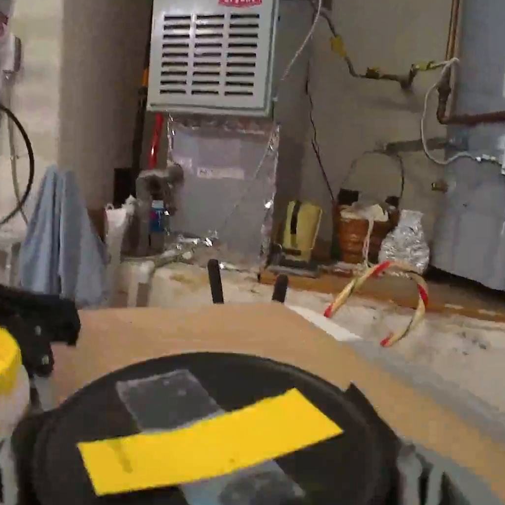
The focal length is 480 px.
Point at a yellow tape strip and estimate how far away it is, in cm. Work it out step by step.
Position in the image: (266, 429)
Edge pixels: (88, 474), (325, 415)
Size in the image = √((325 − 88)² + (474 − 415)²) = 244 px
Real size ≈ 5.0 cm
Distance = focal length × real size ÷ size in the image = 480 × 5.0 ÷ 244 = 9.8 cm
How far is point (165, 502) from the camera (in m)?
0.080
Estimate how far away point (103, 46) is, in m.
1.539
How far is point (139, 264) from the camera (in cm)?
142.4
